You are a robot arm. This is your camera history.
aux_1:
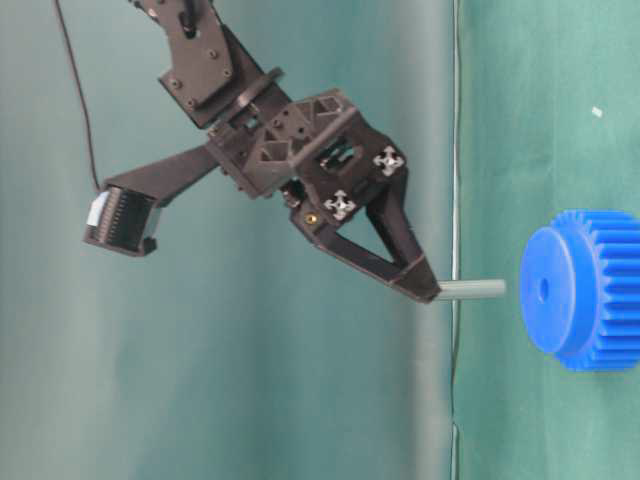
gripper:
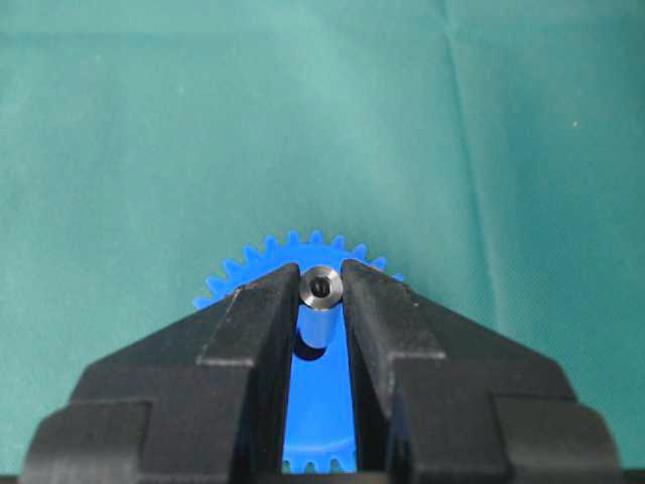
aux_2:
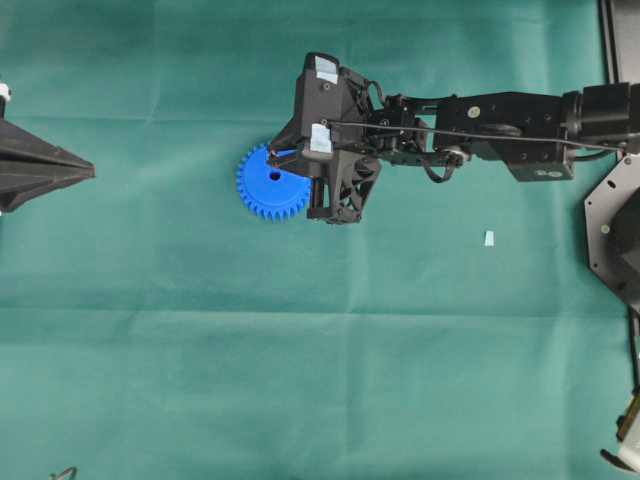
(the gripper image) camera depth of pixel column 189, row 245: 25.9 cm.
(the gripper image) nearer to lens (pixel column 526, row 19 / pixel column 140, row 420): Pixel column 140, row 420.
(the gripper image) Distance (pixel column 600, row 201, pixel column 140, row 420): 24.6 cm.
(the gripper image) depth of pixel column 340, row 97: 27.8 cm.
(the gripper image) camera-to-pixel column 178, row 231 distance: 26.0 cm.
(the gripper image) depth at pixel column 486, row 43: 29.1 cm.
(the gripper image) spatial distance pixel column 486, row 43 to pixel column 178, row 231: 15.8 cm.
